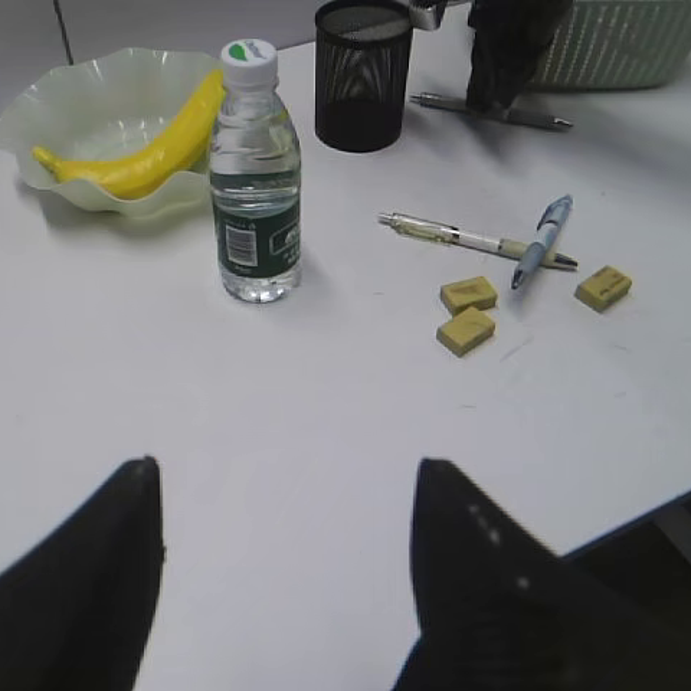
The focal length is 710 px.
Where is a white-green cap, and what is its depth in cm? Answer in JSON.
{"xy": [248, 58], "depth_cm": 38.4}
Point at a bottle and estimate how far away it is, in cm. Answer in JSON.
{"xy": [255, 157], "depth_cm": 41.3}
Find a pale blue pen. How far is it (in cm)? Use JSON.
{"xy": [552, 222], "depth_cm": 51.4}
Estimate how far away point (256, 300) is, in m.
0.49
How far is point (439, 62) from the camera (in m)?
0.72
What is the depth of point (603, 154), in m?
0.60
